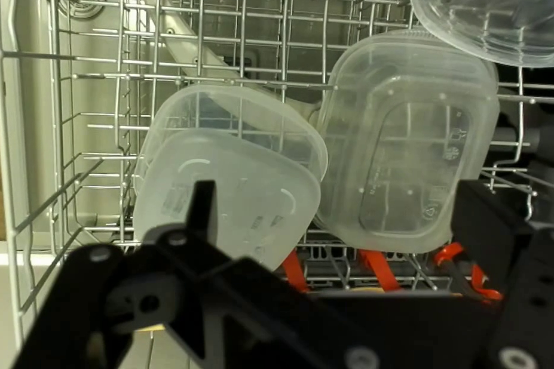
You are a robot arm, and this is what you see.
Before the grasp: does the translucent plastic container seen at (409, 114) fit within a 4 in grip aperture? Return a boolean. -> false
